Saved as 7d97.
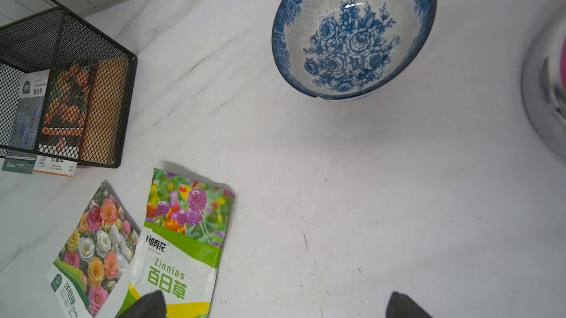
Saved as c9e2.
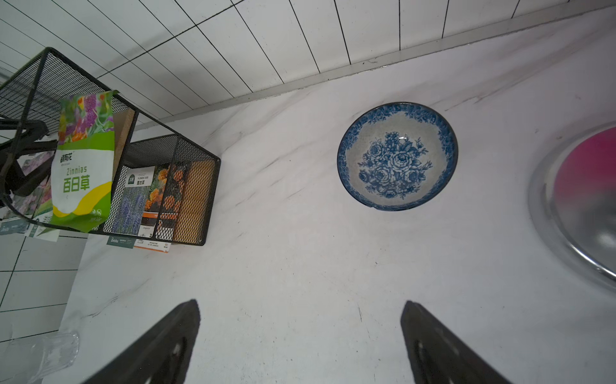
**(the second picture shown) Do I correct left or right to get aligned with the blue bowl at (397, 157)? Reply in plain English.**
To bring the tool in line with the blue bowl at (397, 157), nudge it right.

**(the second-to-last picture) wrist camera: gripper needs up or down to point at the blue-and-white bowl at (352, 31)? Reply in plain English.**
Seen from the hand camera, aiming at the blue-and-white bowl at (352, 31) calls for a shift up.

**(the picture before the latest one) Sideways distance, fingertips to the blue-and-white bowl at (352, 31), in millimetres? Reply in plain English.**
For the fingers to line up with the blue-and-white bowl at (352, 31), the hand should shift 68mm to the right.

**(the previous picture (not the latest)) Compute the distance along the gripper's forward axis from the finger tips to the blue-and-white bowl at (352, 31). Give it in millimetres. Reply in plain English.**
In the gripper's forward direction, the gap from the tips to the blue-and-white bowl at (352, 31) measures 192mm.

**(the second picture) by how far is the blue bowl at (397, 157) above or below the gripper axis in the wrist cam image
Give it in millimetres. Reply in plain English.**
From the hand camera's perspective, the blue bowl at (397, 157) is offset from the gripper centerline by 2mm up.

